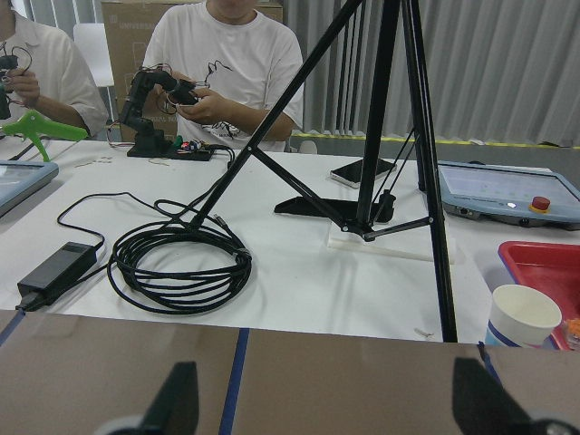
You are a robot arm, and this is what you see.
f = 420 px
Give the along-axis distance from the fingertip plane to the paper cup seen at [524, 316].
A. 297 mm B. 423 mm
A.
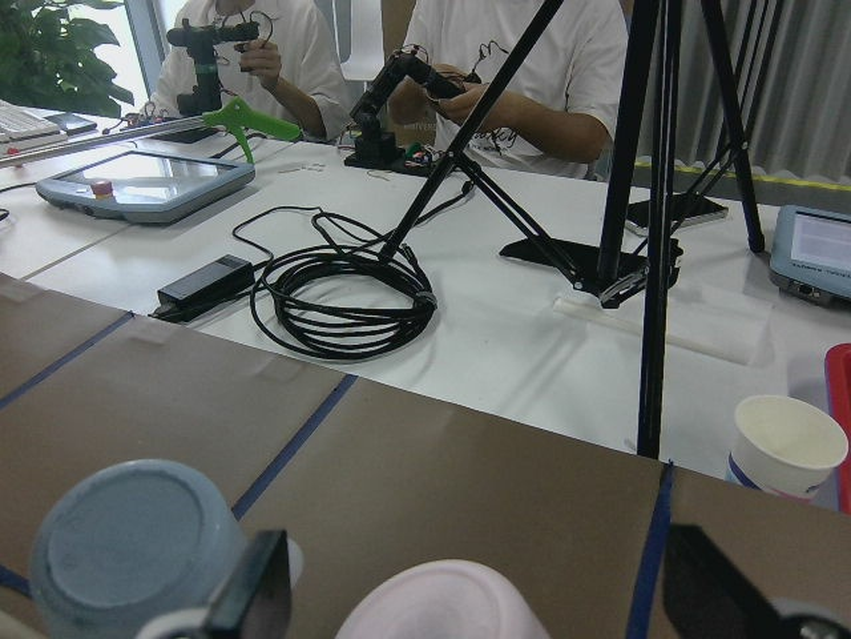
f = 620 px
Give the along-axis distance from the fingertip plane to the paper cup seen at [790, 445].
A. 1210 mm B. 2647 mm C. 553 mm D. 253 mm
D.
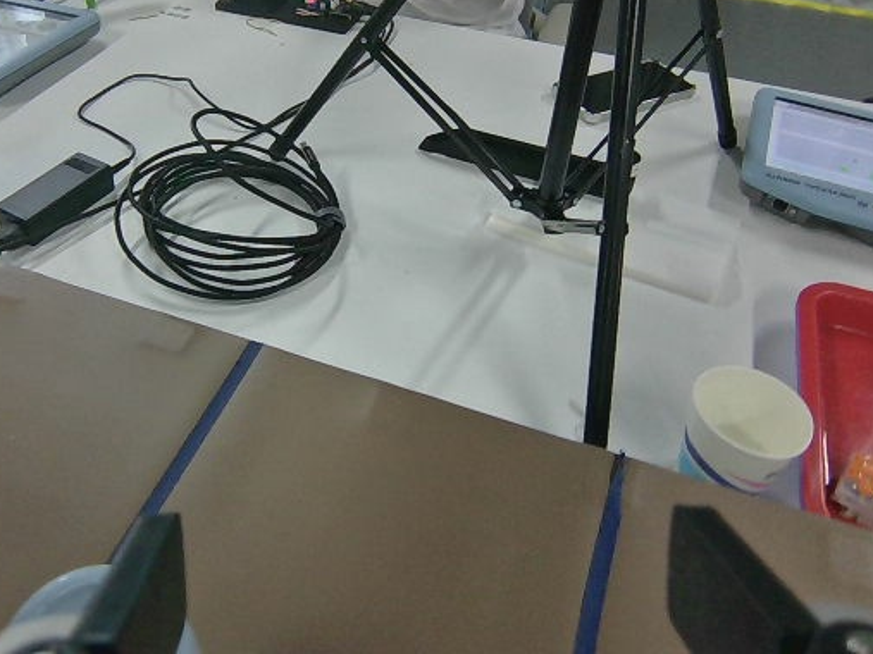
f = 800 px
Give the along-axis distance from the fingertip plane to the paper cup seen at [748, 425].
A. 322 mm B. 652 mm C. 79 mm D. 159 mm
A.
